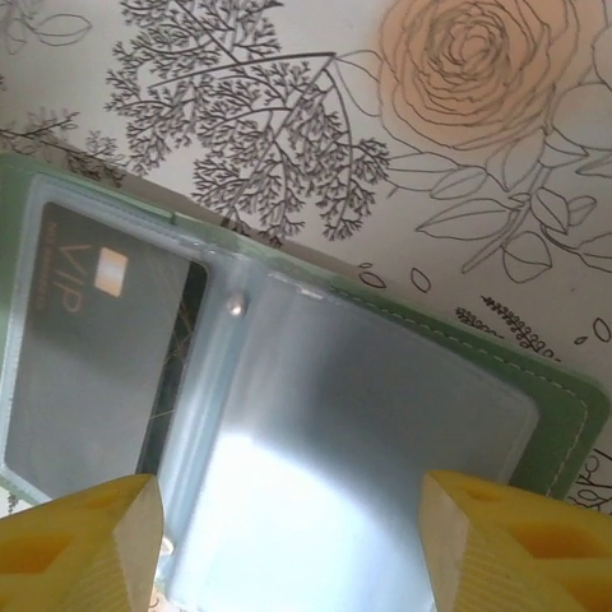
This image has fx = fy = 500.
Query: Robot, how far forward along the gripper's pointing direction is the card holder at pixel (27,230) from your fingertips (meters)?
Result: 0.068 meters
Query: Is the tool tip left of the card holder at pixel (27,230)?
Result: No
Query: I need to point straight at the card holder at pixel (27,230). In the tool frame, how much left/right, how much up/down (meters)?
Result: 0.074 meters left / 0.032 meters up
